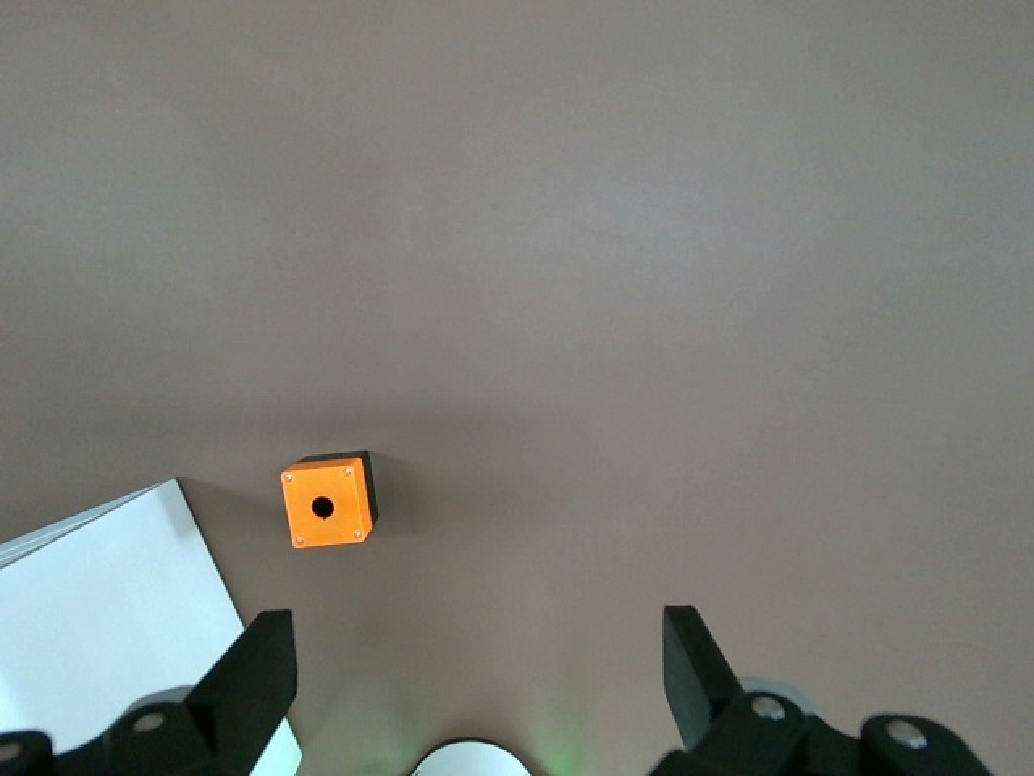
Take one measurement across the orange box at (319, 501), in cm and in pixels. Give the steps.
Physical size: about 8.5 cm
Edges: (286, 506), (374, 493)
Size in the image = sqrt((374 - 286)^2 + (506 - 493)^2) = 89 px
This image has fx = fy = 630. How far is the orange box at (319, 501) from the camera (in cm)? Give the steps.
Distance = focal length * physical size / size in the image = 630 * 8.5 / 89 = 60.2 cm
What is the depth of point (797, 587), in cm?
67.2
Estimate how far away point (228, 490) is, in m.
0.67
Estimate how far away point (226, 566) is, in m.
0.68
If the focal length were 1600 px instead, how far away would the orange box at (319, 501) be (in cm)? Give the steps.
Distance = focal length * physical size / size in the image = 1600 * 8.5 / 89 = 152.8 cm
